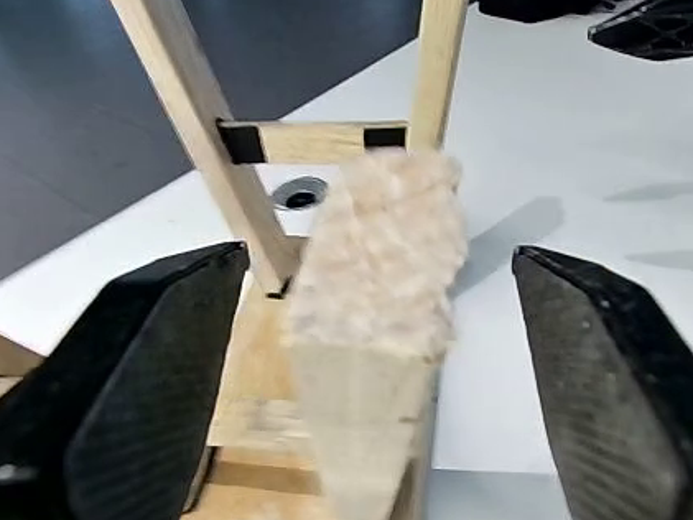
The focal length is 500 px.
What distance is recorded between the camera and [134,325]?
0.07 m

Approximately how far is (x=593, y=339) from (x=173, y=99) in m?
0.21

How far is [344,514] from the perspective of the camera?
20.0 cm

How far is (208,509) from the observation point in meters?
0.25

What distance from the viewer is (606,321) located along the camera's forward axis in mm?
63

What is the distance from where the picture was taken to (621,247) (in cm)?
35.9

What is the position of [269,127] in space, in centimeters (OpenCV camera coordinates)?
(-3.6, -6.3, 23.6)

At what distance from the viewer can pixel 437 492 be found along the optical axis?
0.840ft

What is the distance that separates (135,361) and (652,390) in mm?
61

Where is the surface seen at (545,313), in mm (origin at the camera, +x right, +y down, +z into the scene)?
(34, 9, 83)

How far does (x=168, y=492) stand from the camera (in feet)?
0.24

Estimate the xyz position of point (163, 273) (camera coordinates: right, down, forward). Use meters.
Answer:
(-0.027, 0.002, 0.078)

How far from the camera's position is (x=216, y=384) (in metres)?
0.09

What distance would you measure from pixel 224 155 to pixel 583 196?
308 millimetres

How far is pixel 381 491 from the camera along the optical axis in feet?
0.58
